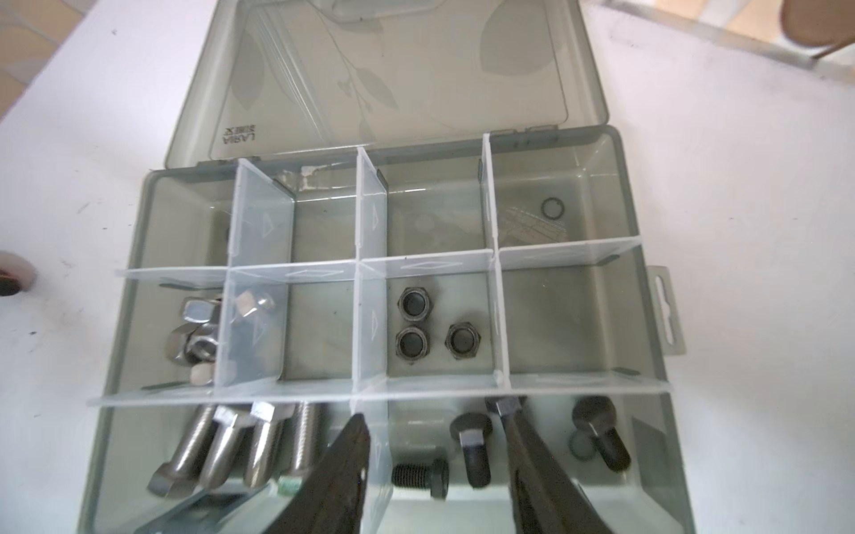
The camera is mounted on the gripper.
Please report the distance between the lens and the black nut at (x=464, y=338). Tell me briefly.
The depth of the black nut at (x=464, y=338) is 19.3 cm.
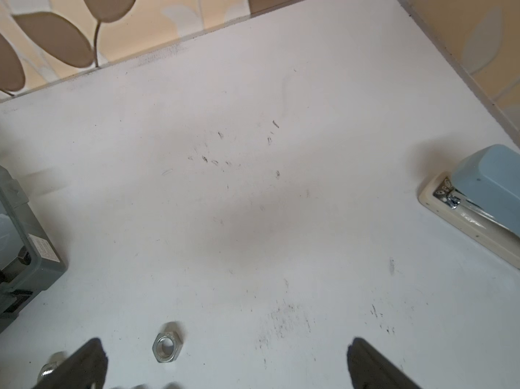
Please report the distance between the lens and the silver nut at (x=168, y=342). Tell me briefly.
The depth of the silver nut at (x=168, y=342) is 24.1 cm.
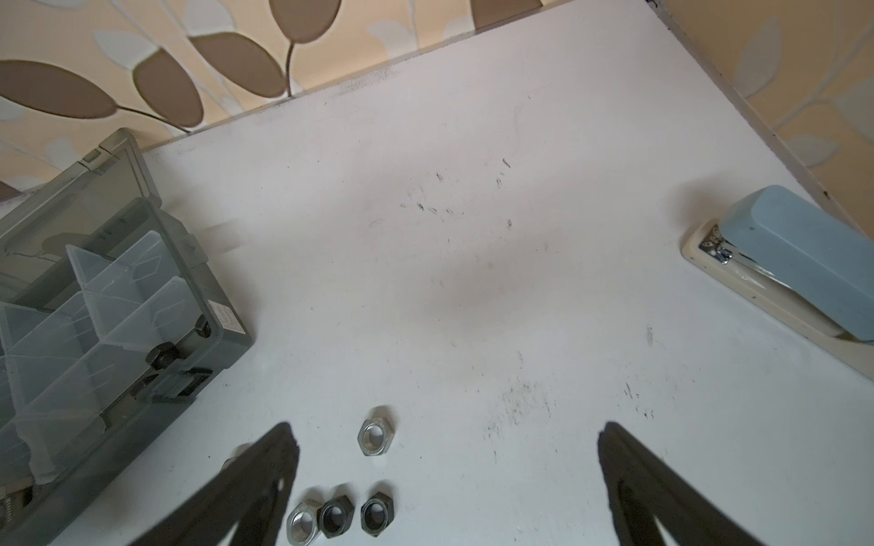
Please report the distance between the lens and the silver nut at (x=378, y=433). Tell me briefly.
The depth of the silver nut at (x=378, y=433) is 24.5 cm.
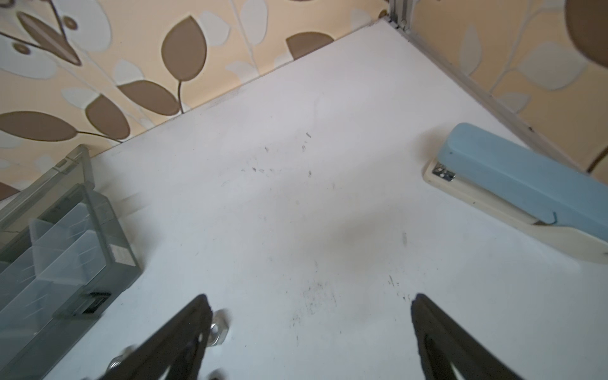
Please report the distance between the lens and the blue stapler. Tell me briefly.
The depth of the blue stapler is 18.0 cm.
